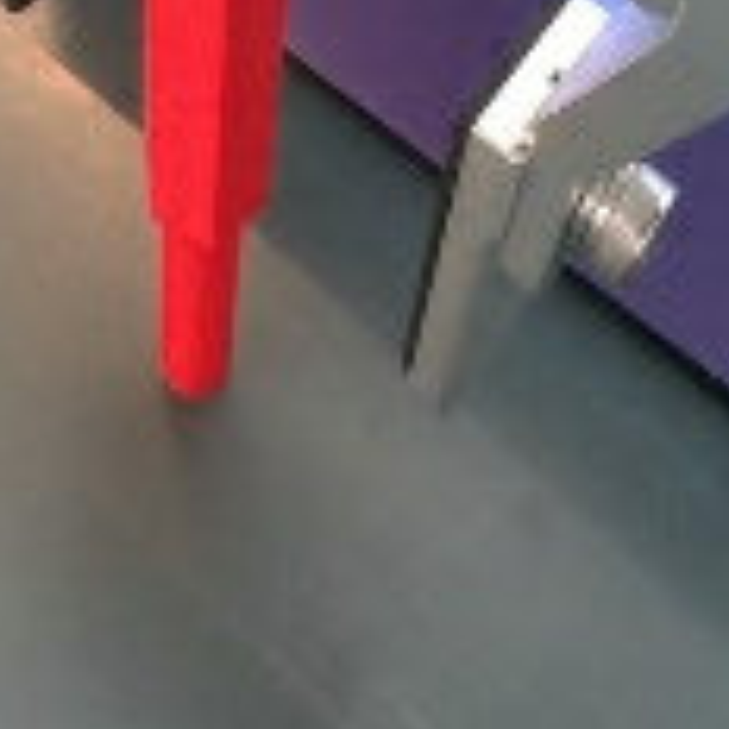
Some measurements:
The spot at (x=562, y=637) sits 0.196 meters from the camera.
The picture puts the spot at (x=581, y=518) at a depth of 0.207 meters.
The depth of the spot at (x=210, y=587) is 0.186 meters.
